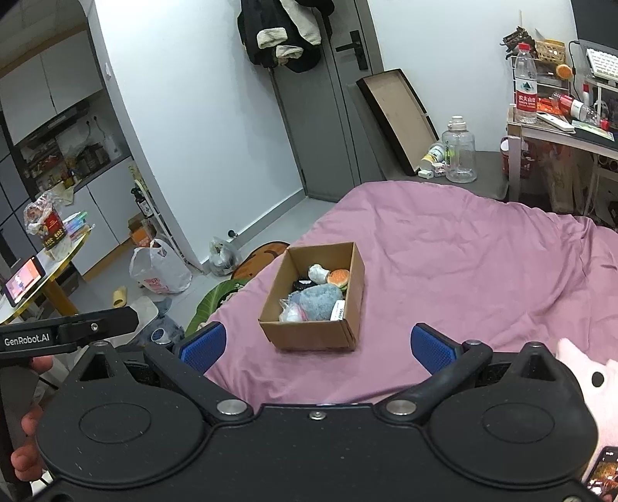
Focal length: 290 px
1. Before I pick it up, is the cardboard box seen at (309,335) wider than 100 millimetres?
Yes.
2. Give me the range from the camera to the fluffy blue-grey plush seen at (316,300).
51.2 centimetres.
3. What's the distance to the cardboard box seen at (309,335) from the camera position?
47.2 centimetres.
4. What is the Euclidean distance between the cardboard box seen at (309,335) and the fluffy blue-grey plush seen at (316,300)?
6.8 centimetres.
